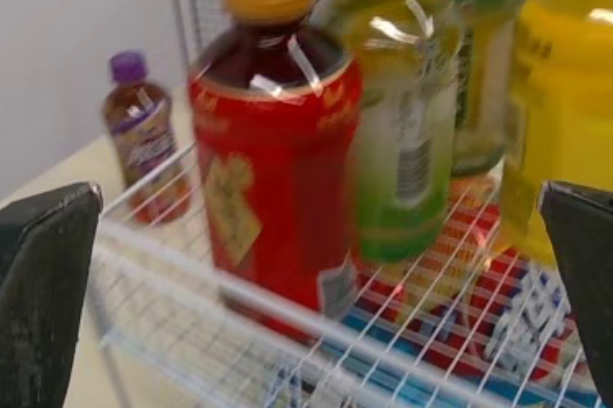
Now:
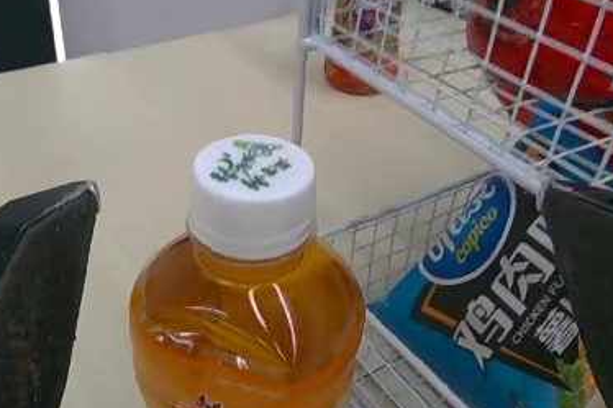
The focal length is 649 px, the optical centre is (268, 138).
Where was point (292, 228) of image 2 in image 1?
out of view
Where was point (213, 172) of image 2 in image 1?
out of view
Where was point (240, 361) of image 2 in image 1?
out of view
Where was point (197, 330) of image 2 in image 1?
out of view
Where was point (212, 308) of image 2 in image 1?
out of view
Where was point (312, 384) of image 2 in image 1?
out of view
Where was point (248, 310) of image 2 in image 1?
out of view
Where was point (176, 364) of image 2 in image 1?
out of view
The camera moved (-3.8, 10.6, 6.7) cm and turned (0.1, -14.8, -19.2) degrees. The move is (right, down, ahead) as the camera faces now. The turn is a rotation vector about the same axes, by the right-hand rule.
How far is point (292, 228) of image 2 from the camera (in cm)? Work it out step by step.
Same point in image 1: out of view, so can't triangulate
Estimated depth ≈ 15.0 cm
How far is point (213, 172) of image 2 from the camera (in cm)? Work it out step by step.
Same point in image 1: out of view, so can't triangulate
Estimated depth ≈ 15.2 cm
